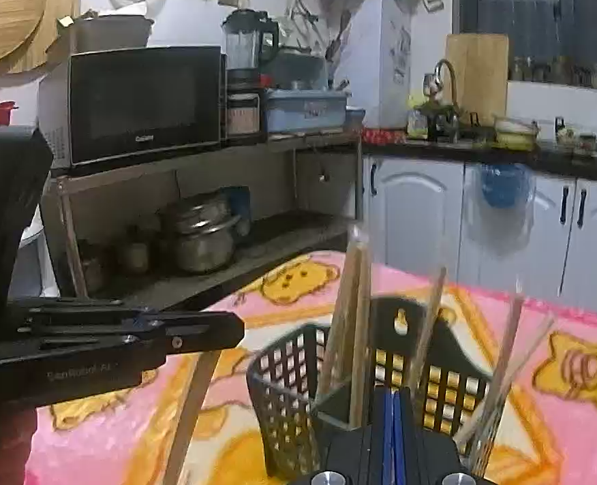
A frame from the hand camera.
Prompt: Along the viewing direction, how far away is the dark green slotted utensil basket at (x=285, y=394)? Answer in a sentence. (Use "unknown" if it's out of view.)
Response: That's 0.28 meters.

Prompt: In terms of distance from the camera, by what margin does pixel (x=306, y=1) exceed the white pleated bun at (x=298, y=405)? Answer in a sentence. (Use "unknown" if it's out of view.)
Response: unknown

